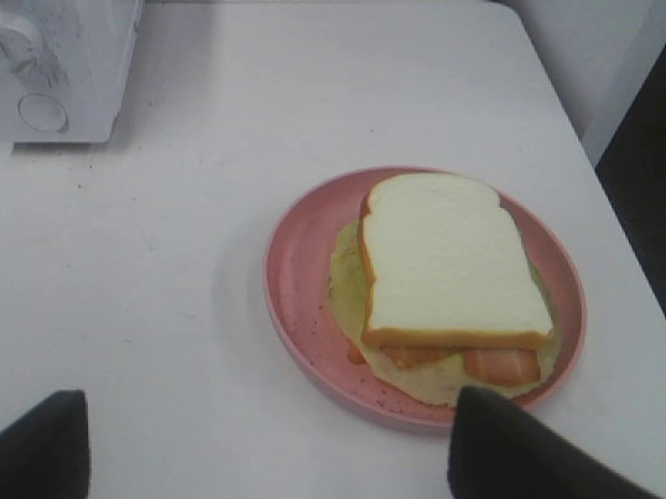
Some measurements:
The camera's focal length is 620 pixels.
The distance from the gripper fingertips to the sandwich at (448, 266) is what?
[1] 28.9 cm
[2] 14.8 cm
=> [1] 28.9 cm
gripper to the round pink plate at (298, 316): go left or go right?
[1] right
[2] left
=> [1] right
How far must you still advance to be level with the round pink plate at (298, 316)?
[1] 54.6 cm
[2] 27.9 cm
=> [2] 27.9 cm
